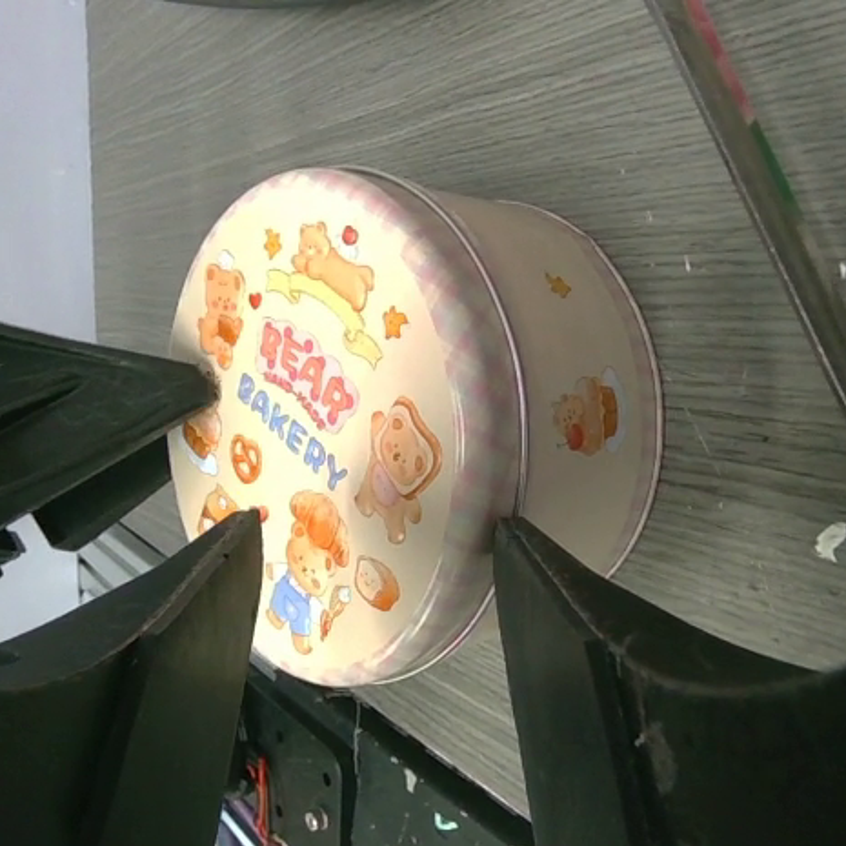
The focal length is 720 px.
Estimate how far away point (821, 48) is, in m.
0.15
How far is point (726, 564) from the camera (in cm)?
17.1
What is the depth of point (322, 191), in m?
0.17
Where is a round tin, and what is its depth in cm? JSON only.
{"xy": [430, 359], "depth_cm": 14.5}
